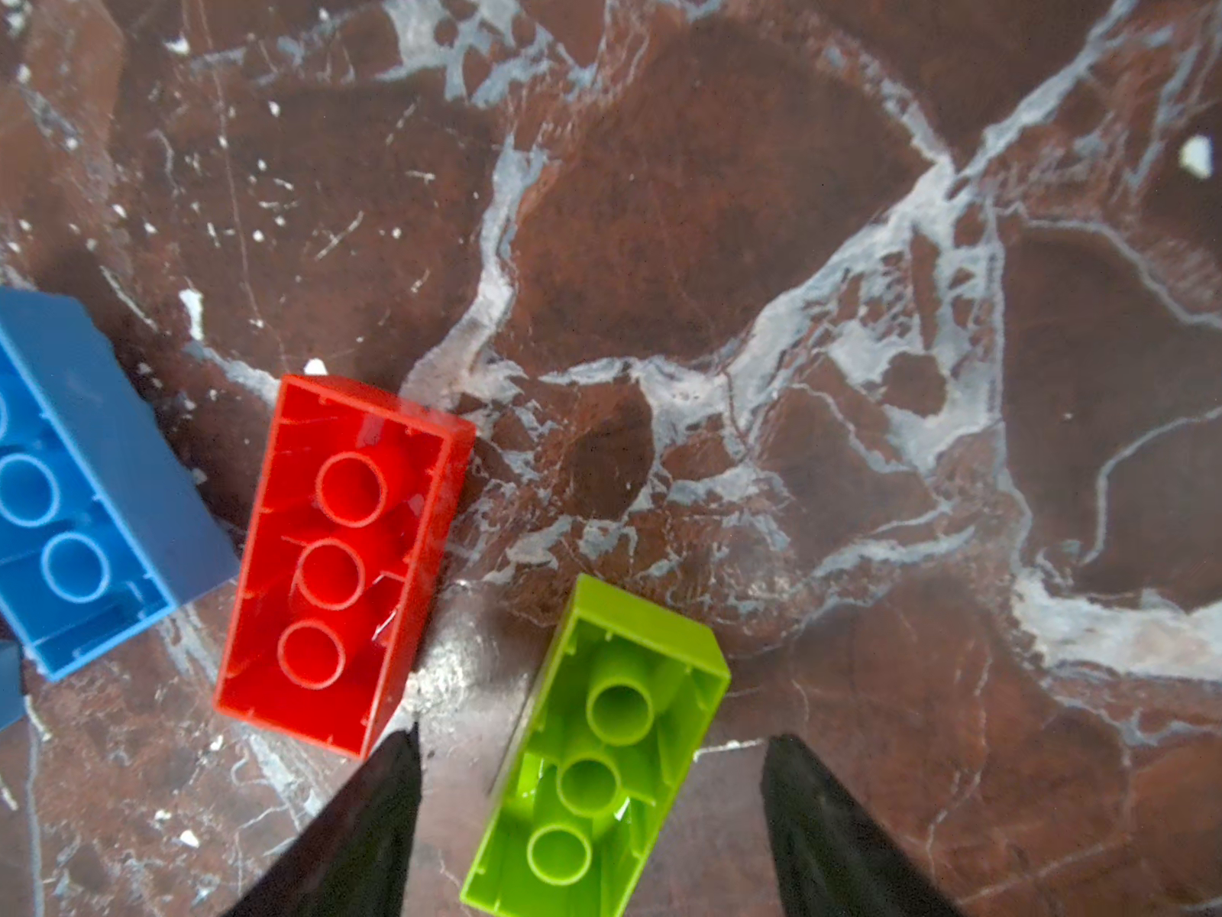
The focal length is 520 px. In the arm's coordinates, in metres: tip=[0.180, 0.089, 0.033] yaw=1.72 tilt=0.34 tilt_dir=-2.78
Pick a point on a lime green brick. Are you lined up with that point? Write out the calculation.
Lime green brick: pixel (608, 698)
Spot straight below the gripper: (582, 732)
Gap right in the picture: about 0.006 m
Gap up in the picture: about 0.004 m
Picture right, in the arm's axes = (cos(yaw), sin(yaw)) = (cos(1.72), sin(1.72)) = (-0.149, 0.989)
Picture up, in the arm's axes = (-sin(yaw), cos(yaw)) = (-0.989, -0.149)
Move = gap right * picture right + gap up * picture up = 0.006 * (-0.149, 0.989) + 0.004 * (-0.989, -0.149) = (-0.005, 0.005) m
Target = tip + move = (0.180, 0.089) + (-0.005, 0.005) = (0.175, 0.094) m
Distance to move = sqrt((-0.005)^2 + 0.005^2) = 0.007 m
Lined up (within 0.02 m)? 0.007 < 0.02, so yes
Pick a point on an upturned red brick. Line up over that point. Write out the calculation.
Upturned red brick: pixel (347, 556)
Spot straight below the gripper: (582, 732)
Gap right in the picture: about -0.047 m
Gap up in the picture: about 0.032 m
Picture right, in the arm's axes = (cos(yaw), sin(yaw)) = (cos(1.72), sin(1.72)) = (-0.149, 0.989)
Picture up, in the arm's axes = (-sin(yaw), cos(yaw)) = (-0.989, -0.149)
Move = gap right * picture right + gap up * picture up = -0.047 * (-0.149, 0.989) + 0.032 * (-0.989, -0.149) = (-0.025, -0.051) m
Target = tip + move = (0.180, 0.089) + (-0.025, -0.051) = (0.155, 0.038) m
Distance to move = sqrt((-0.025)^2 + (-0.051)^2) = 0.057 m
Lined up before the move (within 0.02 m)? 0.057 >= 0.02, so no
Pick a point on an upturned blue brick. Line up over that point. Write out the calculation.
Upturned blue brick: pixel (42, 484)
Spot straight below the gripper: (582, 732)
Gap right in the picture: about -0.105 m
Gap up in the picture: about 0.046 m
Picture right, in the arm's axes = (cos(yaw), sin(yaw)) = (cos(1.72), sin(1.72)) = (-0.149, 0.989)
Picture up, in the arm's axes = (-sin(yaw), cos(yaw)) = (-0.989, -0.149)
Move = gap right * picture right + gap up * picture up = -0.105 * (-0.149, 0.989) + 0.046 * (-0.989, -0.149) = (-0.030, -0.111) m
Target = tip + move = (0.180, 0.089) + (-0.030, -0.111) = (0.150, -0.022) m
Distance to move = sqrt((-0.030)^2 + (-0.111)^2) = 0.115 m
Lined up before the move (within 0.02 m)? 0.115 >= 0.02, so no
